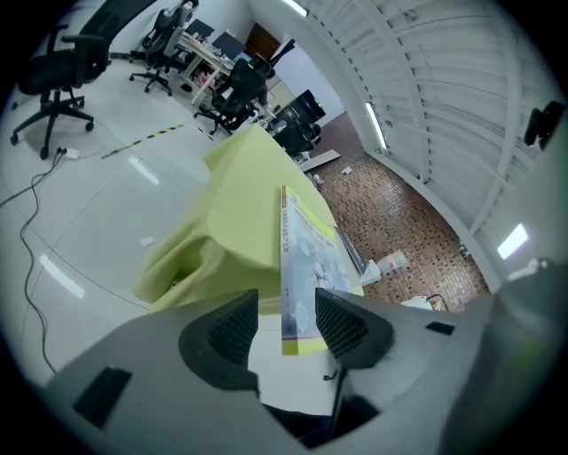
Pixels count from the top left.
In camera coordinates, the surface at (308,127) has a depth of 1.6 m.
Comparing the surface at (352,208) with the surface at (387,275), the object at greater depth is the surface at (352,208).
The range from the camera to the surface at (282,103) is 4.2 m.
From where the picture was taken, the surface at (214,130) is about 1.6 m away.
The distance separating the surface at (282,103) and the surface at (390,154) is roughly 4.3 m.
